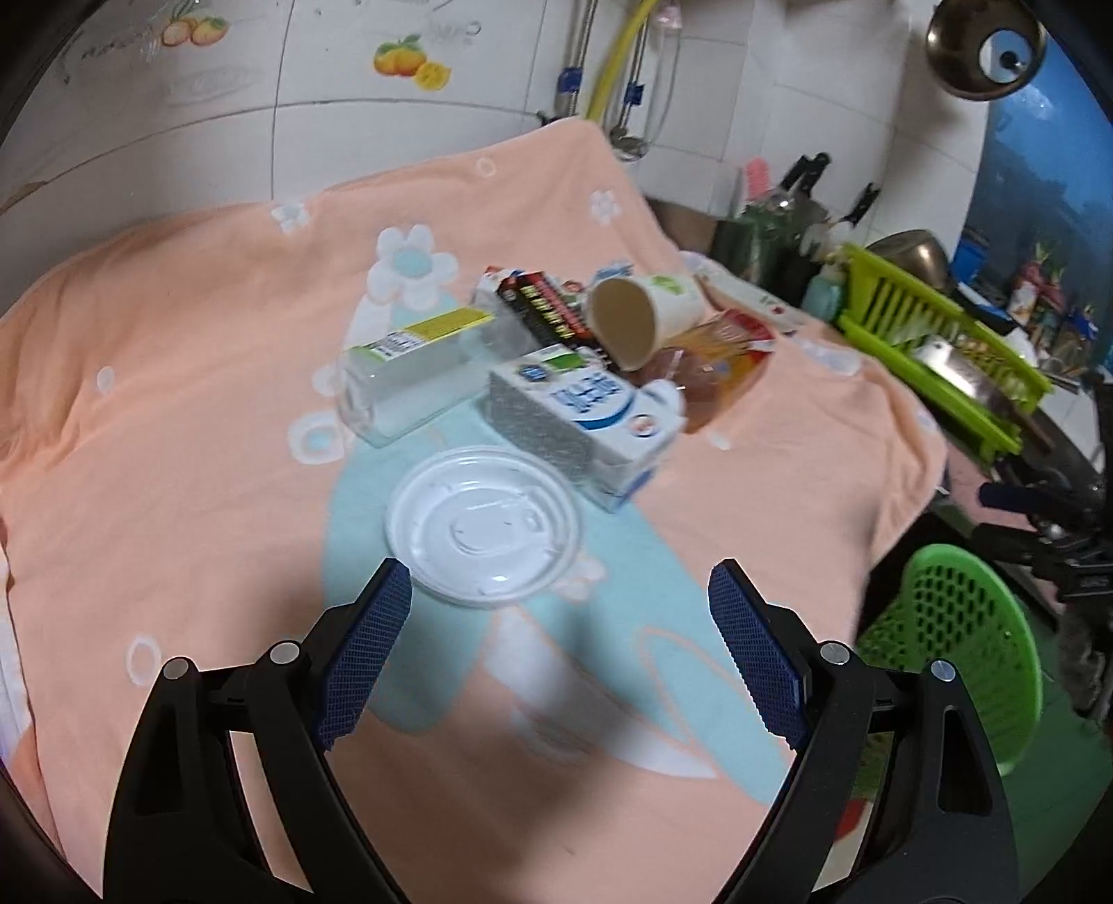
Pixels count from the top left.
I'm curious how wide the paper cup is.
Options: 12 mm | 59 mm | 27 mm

59 mm

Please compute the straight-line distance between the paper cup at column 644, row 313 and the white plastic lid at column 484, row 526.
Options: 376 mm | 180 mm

180 mm

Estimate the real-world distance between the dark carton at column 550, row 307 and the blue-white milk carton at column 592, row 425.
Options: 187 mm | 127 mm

127 mm

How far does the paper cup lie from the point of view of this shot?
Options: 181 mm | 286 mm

286 mm

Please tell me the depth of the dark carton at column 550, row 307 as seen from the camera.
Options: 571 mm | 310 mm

310 mm

